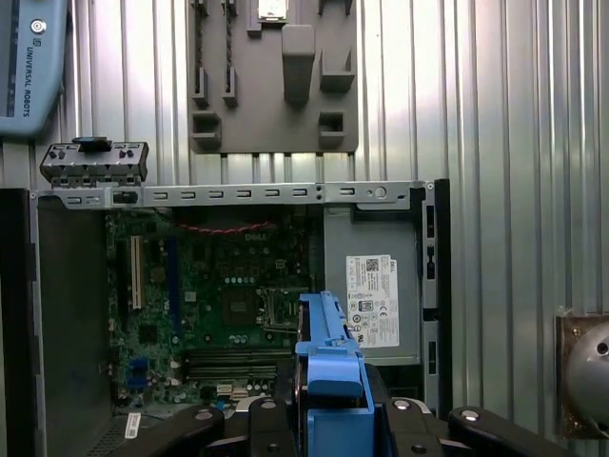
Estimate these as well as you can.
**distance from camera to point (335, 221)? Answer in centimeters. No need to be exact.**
31 cm

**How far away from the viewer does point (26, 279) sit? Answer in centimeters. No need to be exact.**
30 cm

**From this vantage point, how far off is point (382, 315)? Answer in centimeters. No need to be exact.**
32 cm

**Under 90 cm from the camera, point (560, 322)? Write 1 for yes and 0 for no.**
1

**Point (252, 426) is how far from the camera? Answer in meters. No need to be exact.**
0.10 m

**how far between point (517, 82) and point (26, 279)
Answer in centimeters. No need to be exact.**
58 cm

